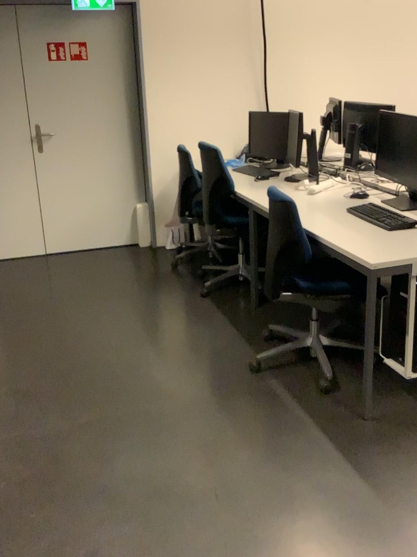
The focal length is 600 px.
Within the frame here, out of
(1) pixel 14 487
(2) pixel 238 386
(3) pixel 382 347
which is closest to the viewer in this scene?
(1) pixel 14 487

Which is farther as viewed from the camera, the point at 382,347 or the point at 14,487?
the point at 382,347

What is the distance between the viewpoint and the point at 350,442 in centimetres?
250

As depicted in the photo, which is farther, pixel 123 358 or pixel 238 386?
pixel 123 358

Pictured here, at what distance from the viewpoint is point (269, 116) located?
4552 mm

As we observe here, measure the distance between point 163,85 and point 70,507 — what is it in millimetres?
3570

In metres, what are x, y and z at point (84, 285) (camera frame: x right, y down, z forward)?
(-0.90, 0.05, 4.43)

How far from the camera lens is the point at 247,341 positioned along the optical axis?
349 cm

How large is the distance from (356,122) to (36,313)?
267cm

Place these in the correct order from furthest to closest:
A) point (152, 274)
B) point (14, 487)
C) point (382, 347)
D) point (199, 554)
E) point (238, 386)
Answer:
1. point (152, 274)
2. point (238, 386)
3. point (382, 347)
4. point (14, 487)
5. point (199, 554)

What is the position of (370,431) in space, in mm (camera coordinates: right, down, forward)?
(691, 649, 2569)

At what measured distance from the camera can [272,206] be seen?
9.38ft

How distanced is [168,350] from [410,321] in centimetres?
139

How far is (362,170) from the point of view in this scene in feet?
14.1

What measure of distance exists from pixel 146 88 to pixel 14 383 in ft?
8.95

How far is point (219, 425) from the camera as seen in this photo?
2.68 metres

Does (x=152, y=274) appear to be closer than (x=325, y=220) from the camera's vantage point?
No

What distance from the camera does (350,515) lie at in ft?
6.94

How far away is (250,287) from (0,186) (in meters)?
2.30

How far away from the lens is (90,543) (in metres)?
2.06

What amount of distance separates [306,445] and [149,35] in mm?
3534

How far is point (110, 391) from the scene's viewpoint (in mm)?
2981

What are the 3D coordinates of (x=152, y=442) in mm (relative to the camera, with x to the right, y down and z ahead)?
(-237, 688, 2575)
